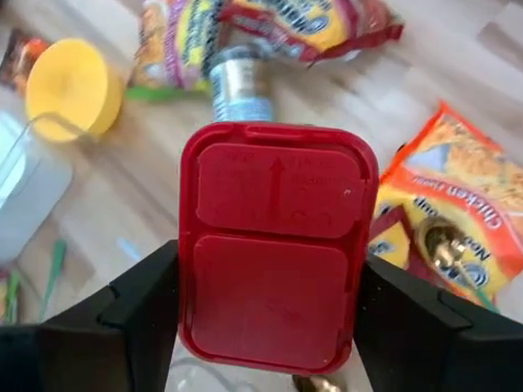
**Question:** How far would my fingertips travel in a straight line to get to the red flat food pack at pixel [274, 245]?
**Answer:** 2.3 cm

